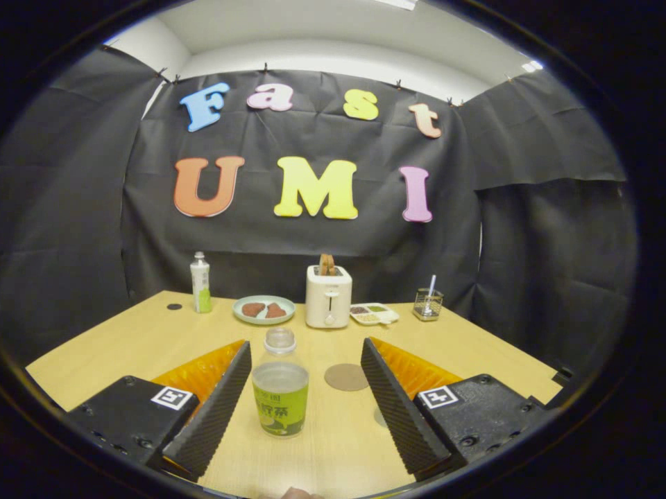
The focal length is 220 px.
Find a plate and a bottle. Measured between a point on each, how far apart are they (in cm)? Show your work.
Plate: pixel (264, 299), depth ≈ 77.4 cm
Bottle: pixel (279, 376), depth ≈ 17.3 cm
Difference across the image ≈ 14.4 cm
Depth difference = 77.4 - 17.3 = 60.1 cm
Straight-line distance = √(difference across the image² + depth difference²) = √(14.4² + 60.1²) = 61.8 cm
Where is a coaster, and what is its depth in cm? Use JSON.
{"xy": [345, 375], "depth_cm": 37.3}
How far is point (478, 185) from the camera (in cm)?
91.4
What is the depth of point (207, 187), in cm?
84.5
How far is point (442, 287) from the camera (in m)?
0.964
